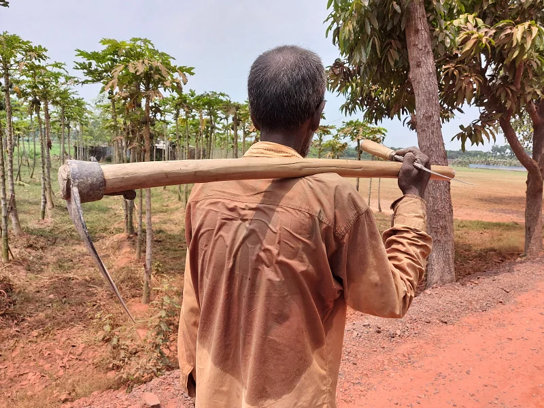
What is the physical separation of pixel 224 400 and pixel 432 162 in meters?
4.71

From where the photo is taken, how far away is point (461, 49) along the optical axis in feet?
19.0

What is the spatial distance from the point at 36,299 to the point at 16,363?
1943 mm

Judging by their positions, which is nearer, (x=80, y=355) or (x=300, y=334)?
(x=300, y=334)

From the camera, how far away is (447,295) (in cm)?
514

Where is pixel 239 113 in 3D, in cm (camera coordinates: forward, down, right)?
(1264, -321, -114)

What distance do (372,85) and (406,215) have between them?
6.17 meters

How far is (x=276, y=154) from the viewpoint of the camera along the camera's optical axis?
1.19 m

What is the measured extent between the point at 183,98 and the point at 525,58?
8.90 meters

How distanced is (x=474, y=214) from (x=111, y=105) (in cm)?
1600

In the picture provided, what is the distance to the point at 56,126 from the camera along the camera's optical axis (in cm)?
2130

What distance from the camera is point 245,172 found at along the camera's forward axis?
1.10 metres

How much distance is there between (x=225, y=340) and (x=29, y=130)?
22580mm

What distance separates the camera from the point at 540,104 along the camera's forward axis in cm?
751

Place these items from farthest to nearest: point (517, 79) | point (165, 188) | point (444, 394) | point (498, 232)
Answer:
point (165, 188), point (498, 232), point (517, 79), point (444, 394)

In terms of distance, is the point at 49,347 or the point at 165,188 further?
the point at 165,188

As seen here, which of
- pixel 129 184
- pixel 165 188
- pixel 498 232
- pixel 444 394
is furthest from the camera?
pixel 165 188

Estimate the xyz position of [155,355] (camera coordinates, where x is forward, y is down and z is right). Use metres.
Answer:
(4.25, 1.80, -1.39)

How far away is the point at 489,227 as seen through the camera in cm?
1265

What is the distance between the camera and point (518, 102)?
628 cm

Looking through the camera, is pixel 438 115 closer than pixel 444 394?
No

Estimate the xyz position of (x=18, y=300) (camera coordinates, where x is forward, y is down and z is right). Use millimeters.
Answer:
(6223, 1674, -4418)

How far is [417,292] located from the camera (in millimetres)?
6250
